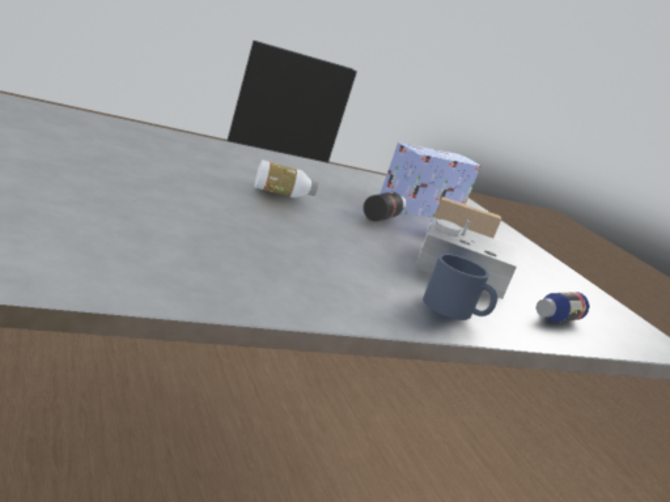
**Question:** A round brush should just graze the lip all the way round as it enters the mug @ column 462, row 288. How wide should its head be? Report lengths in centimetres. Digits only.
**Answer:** 7.1

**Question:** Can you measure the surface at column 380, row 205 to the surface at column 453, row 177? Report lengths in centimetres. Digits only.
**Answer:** 25.9

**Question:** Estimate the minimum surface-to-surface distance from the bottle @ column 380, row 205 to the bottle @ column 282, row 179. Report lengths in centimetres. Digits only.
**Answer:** 10.0

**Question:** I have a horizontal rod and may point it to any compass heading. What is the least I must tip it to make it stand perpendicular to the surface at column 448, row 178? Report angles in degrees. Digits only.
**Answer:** 0

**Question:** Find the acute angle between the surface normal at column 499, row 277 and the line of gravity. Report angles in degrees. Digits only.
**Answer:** 90

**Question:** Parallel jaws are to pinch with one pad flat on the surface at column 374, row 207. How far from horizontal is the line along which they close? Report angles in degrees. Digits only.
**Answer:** 0

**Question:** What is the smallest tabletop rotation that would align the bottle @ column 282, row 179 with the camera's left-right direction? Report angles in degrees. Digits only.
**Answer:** 8

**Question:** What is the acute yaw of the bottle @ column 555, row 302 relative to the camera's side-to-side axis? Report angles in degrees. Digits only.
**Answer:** 37

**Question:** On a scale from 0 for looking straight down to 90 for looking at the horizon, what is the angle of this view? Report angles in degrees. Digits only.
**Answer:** 71

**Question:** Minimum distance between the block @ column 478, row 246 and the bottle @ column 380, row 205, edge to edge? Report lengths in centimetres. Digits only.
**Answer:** 9.9

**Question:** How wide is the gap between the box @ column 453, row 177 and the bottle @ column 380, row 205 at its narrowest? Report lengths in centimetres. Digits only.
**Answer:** 1.6

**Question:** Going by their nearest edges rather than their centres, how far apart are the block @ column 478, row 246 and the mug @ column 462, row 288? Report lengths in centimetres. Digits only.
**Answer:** 8.9

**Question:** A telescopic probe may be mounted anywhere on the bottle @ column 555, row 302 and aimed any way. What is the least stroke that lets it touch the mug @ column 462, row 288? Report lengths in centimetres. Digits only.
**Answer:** 12.9

